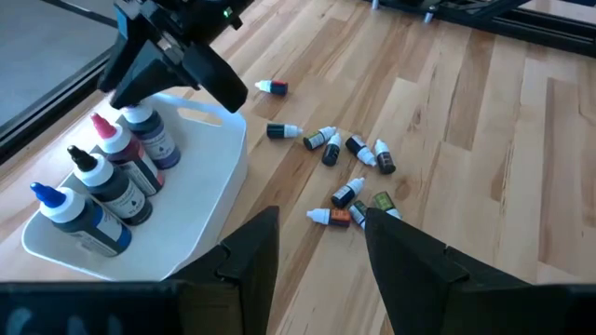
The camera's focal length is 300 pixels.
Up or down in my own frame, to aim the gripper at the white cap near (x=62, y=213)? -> down
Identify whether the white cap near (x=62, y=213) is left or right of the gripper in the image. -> left
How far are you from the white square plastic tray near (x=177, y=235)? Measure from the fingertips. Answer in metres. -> 0.272
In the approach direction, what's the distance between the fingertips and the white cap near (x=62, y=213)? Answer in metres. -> 0.120
